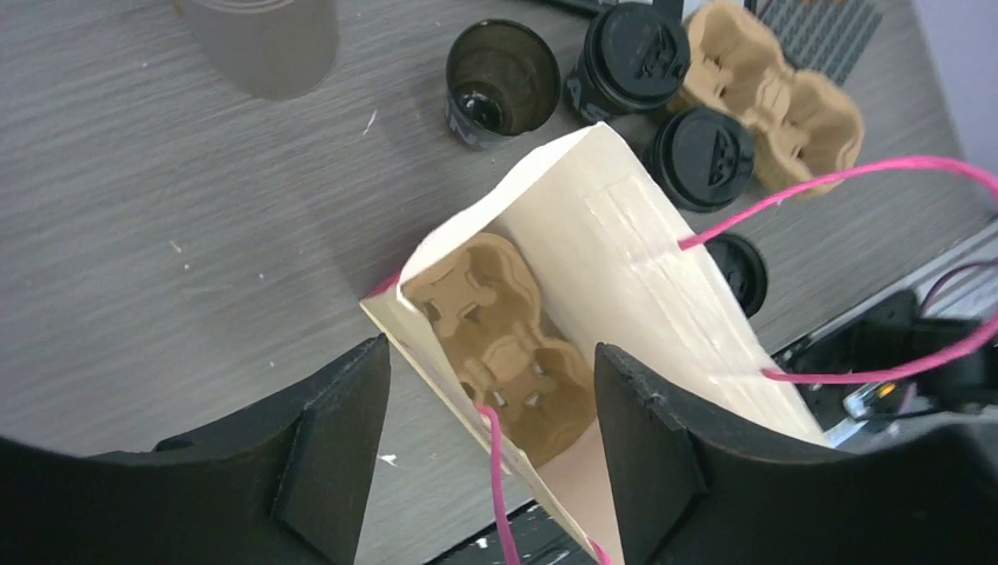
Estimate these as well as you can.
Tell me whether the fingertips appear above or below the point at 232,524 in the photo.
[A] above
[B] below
[A] above
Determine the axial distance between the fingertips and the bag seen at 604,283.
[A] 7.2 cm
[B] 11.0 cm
[B] 11.0 cm
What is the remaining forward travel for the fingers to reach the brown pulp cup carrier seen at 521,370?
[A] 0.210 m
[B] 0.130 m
[B] 0.130 m
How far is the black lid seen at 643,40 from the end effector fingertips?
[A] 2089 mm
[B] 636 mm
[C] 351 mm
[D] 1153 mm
[C] 351 mm
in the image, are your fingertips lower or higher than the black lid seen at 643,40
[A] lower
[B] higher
[A] lower
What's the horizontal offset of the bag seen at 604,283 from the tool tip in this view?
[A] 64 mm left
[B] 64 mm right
[B] 64 mm right
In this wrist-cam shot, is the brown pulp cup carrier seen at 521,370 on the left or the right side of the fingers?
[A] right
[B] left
[A] right
